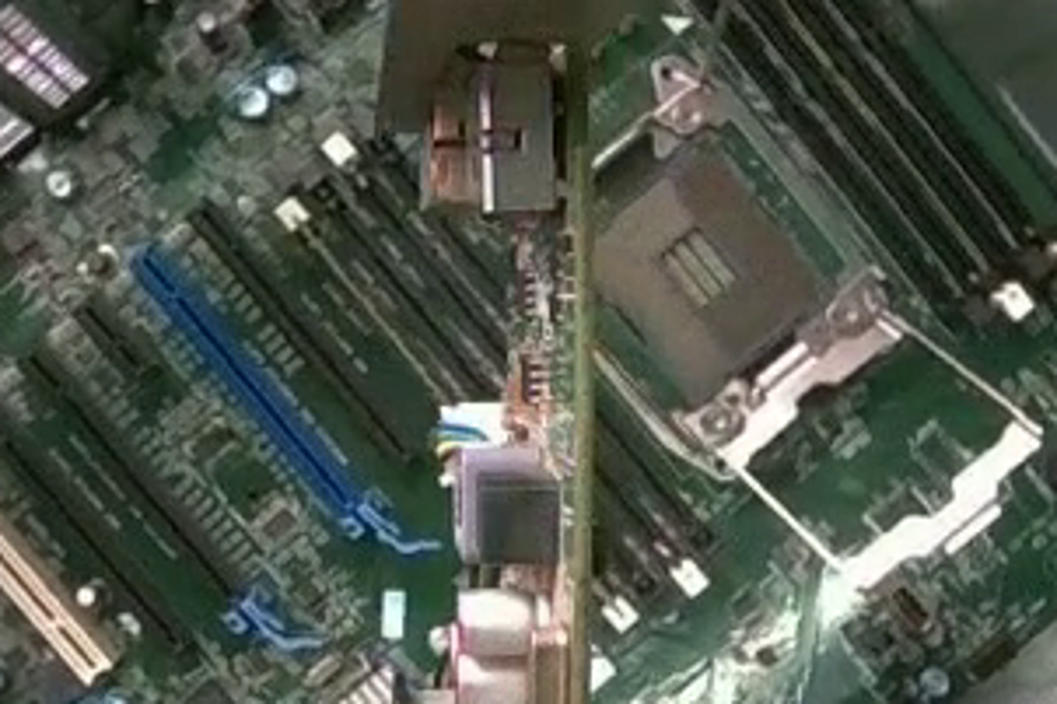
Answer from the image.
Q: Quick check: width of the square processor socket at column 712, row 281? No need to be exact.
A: About 5 cm.
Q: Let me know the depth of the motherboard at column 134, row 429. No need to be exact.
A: About 38 cm.
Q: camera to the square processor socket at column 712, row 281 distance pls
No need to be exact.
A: About 38 cm.
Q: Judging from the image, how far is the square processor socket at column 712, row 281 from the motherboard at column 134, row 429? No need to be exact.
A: About 17 cm.
